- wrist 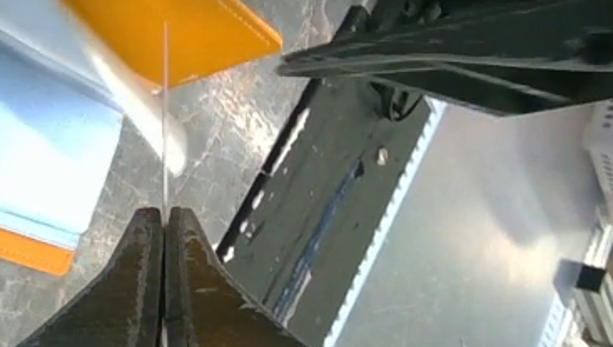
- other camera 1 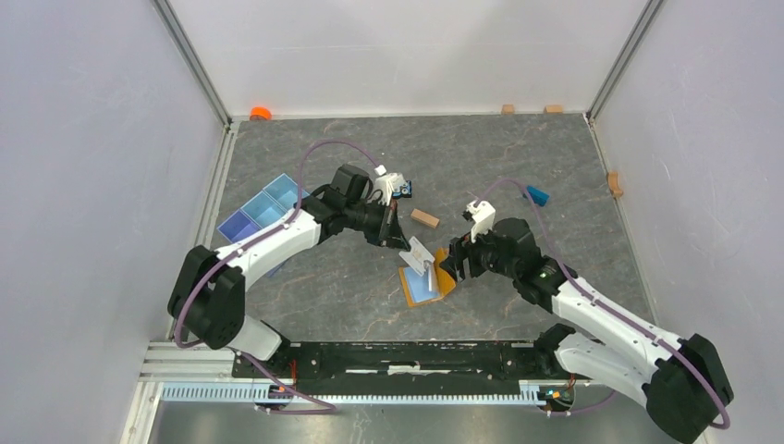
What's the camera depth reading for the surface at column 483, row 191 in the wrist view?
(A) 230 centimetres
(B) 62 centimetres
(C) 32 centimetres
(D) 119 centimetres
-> B
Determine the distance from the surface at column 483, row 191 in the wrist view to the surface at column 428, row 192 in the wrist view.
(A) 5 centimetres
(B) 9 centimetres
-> B
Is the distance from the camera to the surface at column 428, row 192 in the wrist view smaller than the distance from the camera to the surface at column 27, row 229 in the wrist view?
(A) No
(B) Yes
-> A
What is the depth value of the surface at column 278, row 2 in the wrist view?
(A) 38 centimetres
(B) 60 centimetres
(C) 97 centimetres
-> A
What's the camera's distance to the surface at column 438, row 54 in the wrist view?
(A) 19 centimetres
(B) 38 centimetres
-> A
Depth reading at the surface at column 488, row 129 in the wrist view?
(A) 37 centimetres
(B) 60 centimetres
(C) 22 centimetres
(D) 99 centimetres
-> B
